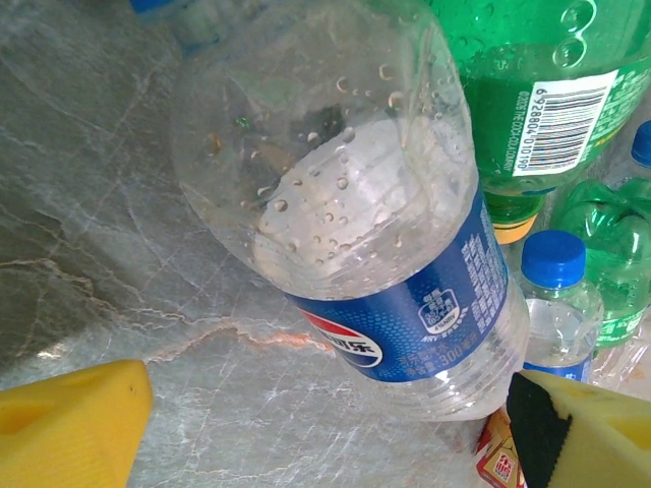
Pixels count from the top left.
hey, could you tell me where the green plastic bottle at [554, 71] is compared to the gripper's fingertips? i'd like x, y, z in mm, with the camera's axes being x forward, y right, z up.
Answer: (-8, 50, 72)
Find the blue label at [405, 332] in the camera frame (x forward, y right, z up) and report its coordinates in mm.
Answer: (87, 18, -19)
